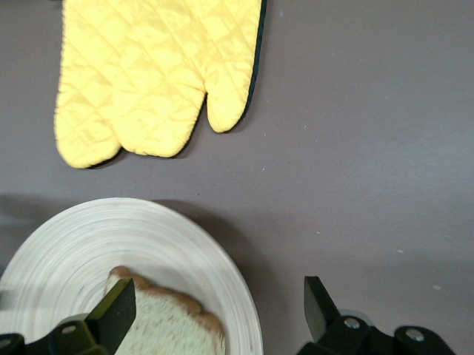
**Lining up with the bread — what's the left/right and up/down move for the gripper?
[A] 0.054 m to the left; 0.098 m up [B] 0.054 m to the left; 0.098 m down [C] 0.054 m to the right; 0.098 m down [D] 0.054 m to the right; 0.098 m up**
[B]

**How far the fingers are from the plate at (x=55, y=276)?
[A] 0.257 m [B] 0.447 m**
[A]

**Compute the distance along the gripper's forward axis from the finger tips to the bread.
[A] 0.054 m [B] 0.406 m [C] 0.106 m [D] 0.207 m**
[C]

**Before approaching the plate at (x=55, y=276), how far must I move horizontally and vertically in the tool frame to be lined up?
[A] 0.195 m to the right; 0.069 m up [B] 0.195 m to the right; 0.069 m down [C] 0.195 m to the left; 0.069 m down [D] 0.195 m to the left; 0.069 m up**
[C]

